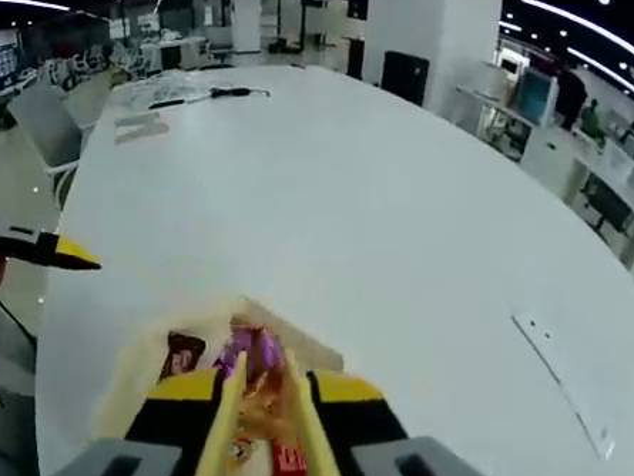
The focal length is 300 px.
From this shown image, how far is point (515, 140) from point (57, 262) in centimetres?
366.1

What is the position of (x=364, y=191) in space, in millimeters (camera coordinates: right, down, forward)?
(85, -82, 526)

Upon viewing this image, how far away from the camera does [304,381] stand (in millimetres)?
96

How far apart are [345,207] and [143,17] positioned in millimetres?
6505

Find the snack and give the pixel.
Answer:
(247, 348)

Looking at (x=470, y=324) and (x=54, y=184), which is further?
(x=54, y=184)

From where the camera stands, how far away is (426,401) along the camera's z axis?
0.25 m

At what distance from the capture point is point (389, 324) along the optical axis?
32.2 centimetres

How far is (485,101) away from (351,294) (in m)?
2.30

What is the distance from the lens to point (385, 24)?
2.42 meters

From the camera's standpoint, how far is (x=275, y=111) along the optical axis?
0.81m

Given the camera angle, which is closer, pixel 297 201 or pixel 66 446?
pixel 66 446

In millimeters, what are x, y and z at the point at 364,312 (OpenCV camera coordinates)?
(55, 84, 330)

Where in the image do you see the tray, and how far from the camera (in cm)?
(128, 386), 20.3 cm

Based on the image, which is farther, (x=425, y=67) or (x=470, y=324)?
(x=425, y=67)

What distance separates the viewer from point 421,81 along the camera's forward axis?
7.513 ft

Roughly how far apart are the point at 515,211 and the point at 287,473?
2.150 feet

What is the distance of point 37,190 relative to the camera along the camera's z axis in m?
1.73

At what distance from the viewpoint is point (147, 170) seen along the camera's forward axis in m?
0.51
